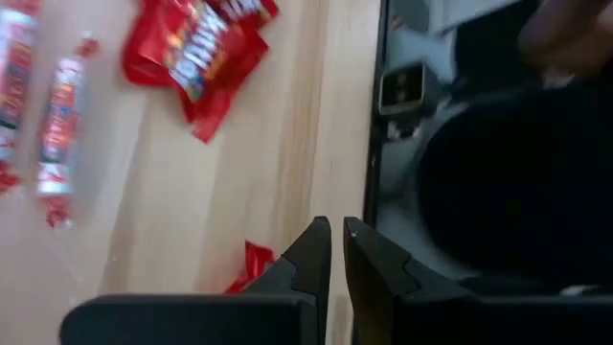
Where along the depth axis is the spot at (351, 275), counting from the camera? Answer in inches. ~3.6 inches
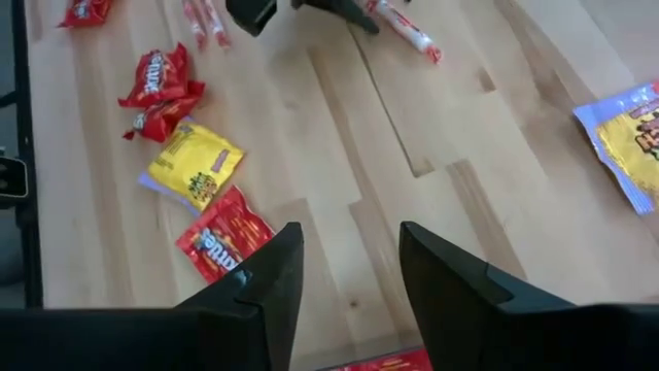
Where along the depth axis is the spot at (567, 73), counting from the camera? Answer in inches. ~10.1 inches
